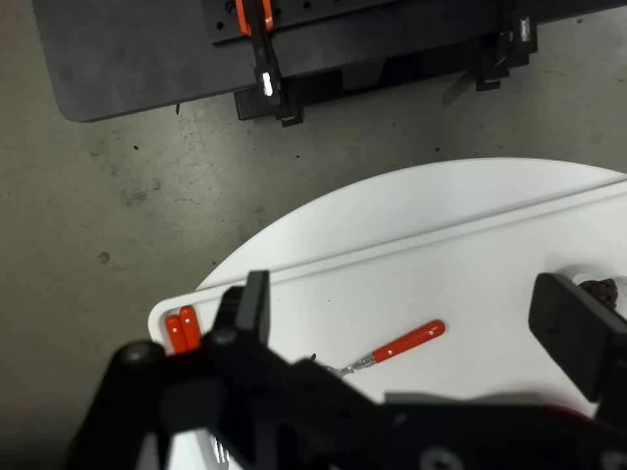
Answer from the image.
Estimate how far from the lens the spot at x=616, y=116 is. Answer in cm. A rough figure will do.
132 centimetres.
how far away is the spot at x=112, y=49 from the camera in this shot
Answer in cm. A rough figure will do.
45 centimetres.
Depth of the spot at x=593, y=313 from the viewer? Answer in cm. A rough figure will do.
13 centimetres.
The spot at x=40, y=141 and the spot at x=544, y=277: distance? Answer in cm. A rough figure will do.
164 centimetres.
